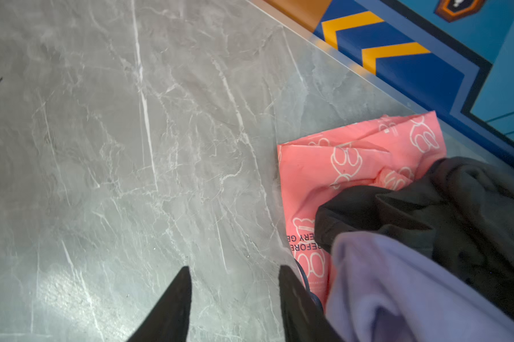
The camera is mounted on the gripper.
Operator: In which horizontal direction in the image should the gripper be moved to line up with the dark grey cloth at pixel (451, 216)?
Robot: right
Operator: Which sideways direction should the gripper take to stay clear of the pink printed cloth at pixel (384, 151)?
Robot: left
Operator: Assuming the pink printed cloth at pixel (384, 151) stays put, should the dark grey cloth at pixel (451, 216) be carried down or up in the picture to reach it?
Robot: up
